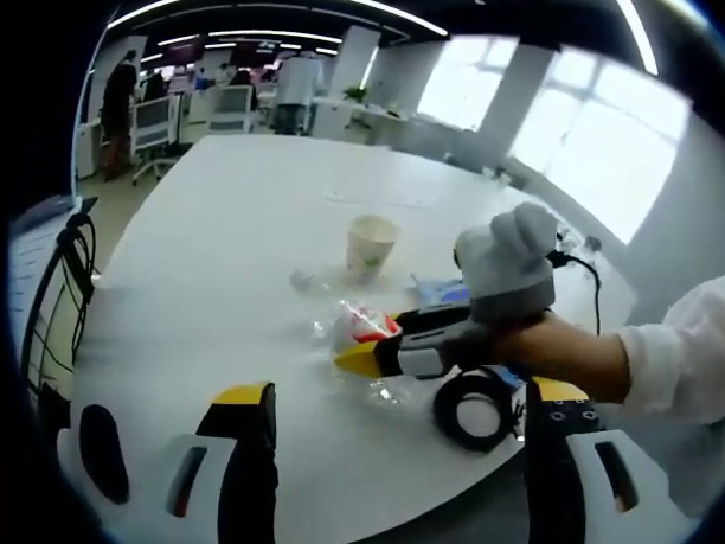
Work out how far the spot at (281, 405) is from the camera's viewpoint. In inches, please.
It's 8.4 inches away.

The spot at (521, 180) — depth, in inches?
The camera is 89.7 inches from the spot at (521, 180).

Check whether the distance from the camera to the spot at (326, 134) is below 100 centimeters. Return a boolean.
false

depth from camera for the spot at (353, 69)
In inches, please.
Somewhere near 165.3 inches.

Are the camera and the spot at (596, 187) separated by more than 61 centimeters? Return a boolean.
true

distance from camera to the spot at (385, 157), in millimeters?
986 millimeters or so.

